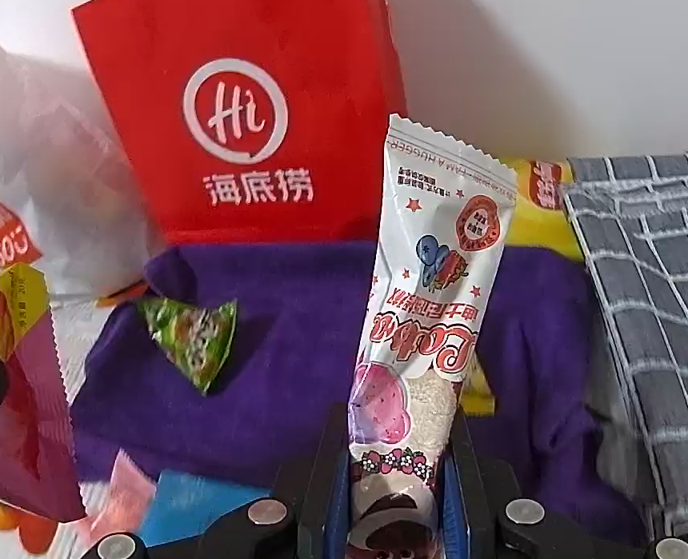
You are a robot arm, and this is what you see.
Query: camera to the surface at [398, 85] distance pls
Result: About 355 millimeters.
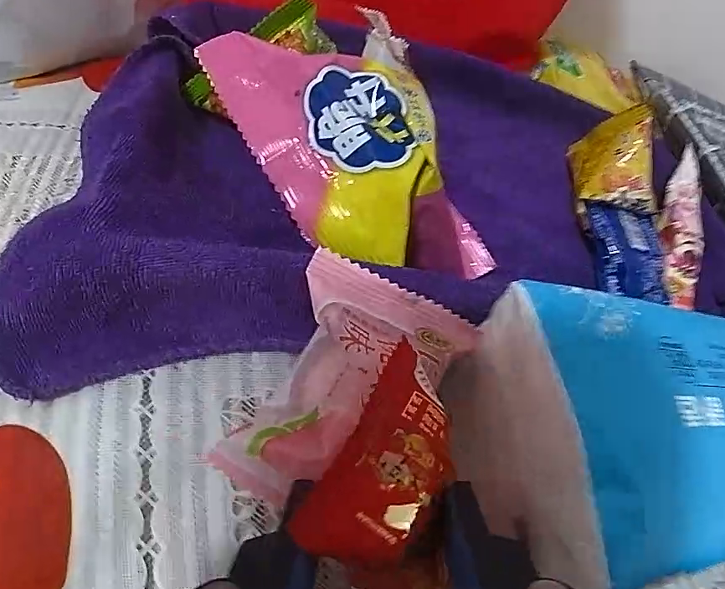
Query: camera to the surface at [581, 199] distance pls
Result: About 263 millimeters.
